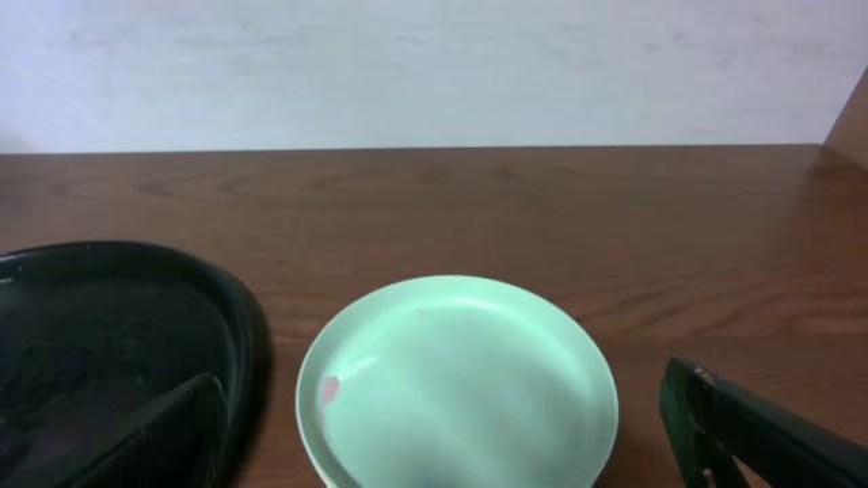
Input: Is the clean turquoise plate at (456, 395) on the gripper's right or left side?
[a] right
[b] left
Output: a
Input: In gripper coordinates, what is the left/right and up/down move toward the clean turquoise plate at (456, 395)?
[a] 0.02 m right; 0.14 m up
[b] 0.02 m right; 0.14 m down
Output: b
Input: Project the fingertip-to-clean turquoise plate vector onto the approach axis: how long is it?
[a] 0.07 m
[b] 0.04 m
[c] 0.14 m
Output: c
